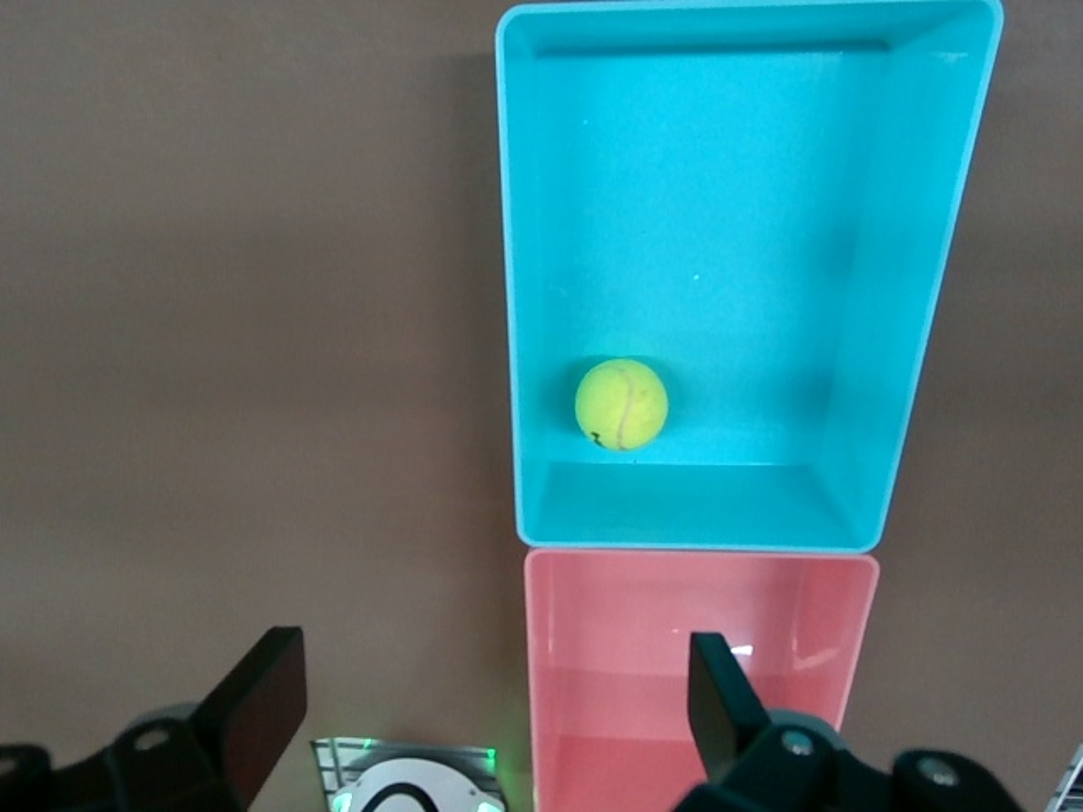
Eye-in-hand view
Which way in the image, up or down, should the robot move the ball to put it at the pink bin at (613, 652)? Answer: down
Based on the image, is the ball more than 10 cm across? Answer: nope
